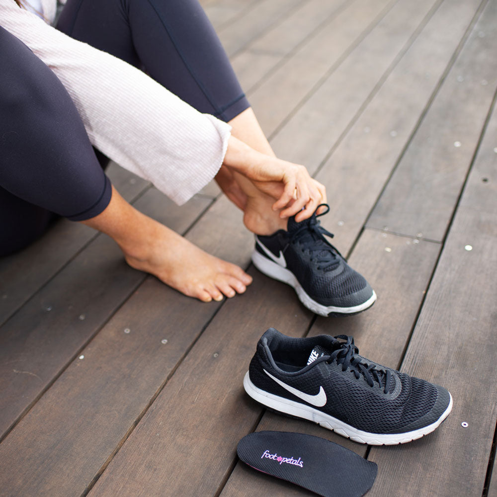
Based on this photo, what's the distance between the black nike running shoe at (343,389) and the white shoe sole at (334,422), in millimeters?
Close to 45 millimeters.

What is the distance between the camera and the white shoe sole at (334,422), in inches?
The camera is 38.8 inches from the white shoe sole at (334,422).

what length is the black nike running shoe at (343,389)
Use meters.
It's about 0.251 meters long.

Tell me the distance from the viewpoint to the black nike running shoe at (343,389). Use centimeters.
Approximately 97.7 centimeters.

